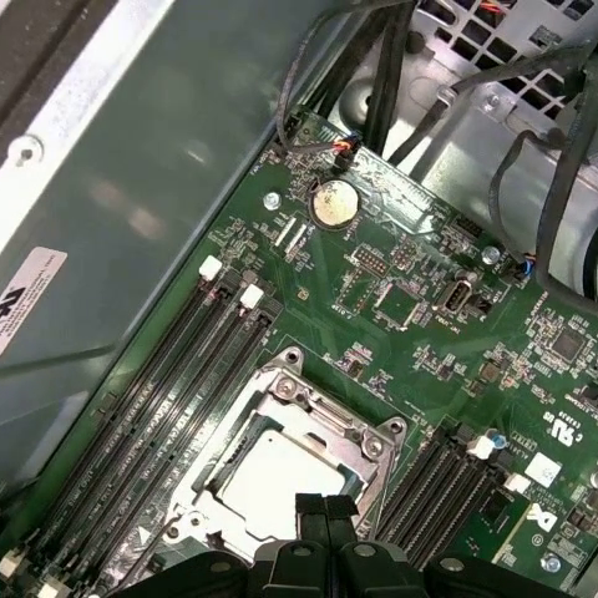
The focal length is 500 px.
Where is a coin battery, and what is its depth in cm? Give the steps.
Position in the image: (328, 203)
Opposite edges: (309, 204), (359, 204)
Size in the image = 359 − 309 = 50 px
Actual size ≈ 2.2 cm
Distance = focal length × actual size / size in the image = 500 × 2.2 / 50 = 22.0 cm
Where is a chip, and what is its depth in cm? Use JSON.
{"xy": [270, 481], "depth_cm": 21.0}
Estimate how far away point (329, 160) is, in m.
0.220
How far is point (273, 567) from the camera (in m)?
0.097
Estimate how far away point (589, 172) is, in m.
0.235
